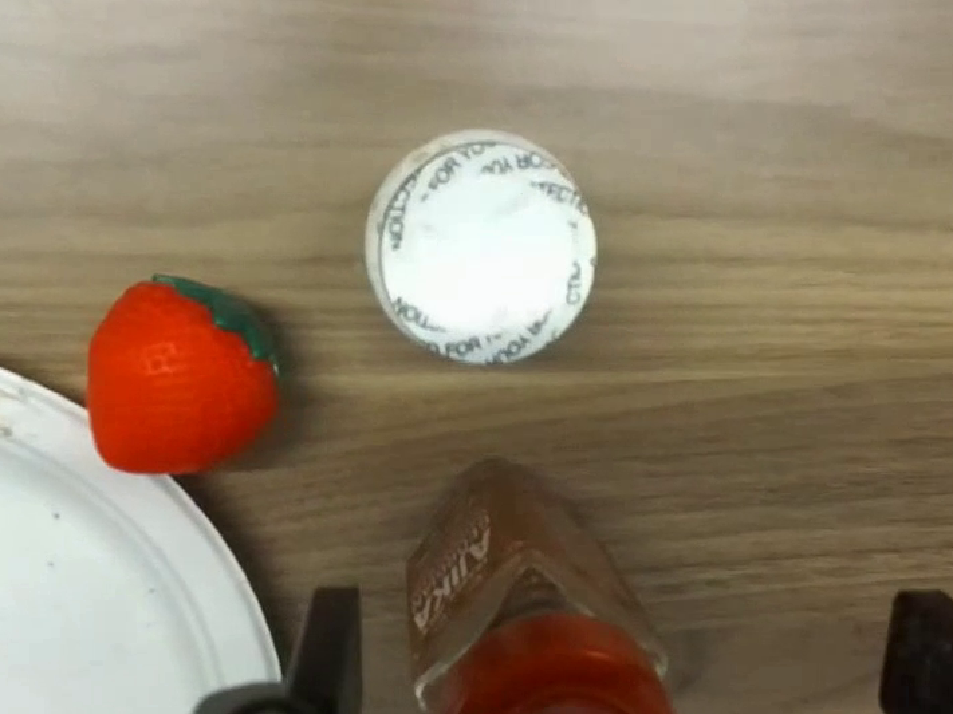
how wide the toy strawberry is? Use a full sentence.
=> The toy strawberry is approximately 43 millimetres in width.
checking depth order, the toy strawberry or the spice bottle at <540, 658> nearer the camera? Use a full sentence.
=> Weighing the toy strawberry against the spice bottle at <540, 658> for camera distance, the nearer is the spice bottle.
